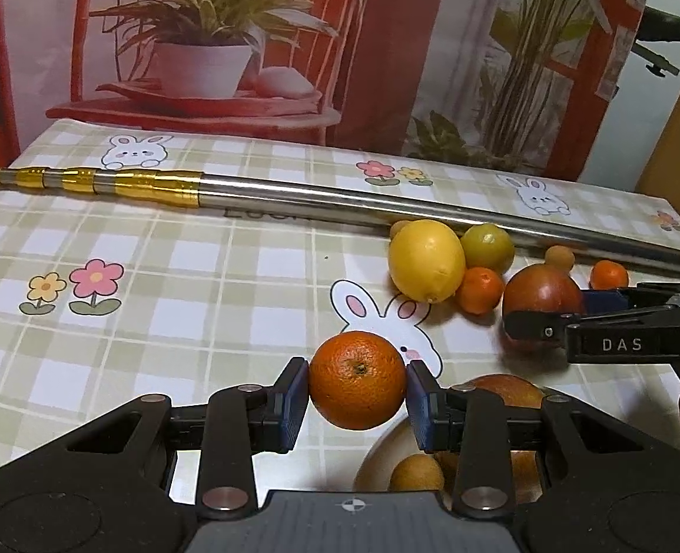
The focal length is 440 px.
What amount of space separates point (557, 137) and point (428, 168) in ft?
1.358

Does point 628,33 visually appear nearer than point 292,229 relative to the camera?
No

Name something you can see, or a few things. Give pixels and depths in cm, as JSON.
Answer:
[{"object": "orange", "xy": [358, 380], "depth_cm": 14.0}, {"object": "plate", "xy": [372, 467], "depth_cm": 20.3}]

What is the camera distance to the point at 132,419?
0.301 ft

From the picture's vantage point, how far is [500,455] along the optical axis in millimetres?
76

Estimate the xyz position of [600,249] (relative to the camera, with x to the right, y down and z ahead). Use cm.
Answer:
(27.1, -2.7, 40.1)

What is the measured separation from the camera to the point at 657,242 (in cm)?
48.2

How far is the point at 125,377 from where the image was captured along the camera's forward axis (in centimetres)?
23.9

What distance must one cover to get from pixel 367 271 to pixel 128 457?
0.924ft

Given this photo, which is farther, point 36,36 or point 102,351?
point 36,36

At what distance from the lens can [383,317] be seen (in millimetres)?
312

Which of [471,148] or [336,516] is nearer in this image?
[336,516]

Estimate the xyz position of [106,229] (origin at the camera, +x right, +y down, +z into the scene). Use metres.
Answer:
(-0.194, -0.038, 0.328)

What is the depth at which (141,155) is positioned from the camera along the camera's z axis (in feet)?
1.377

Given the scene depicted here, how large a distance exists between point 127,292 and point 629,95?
115.5cm

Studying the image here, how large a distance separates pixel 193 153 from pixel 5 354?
290 mm

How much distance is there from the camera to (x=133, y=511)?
5.8cm

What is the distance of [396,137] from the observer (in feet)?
2.324
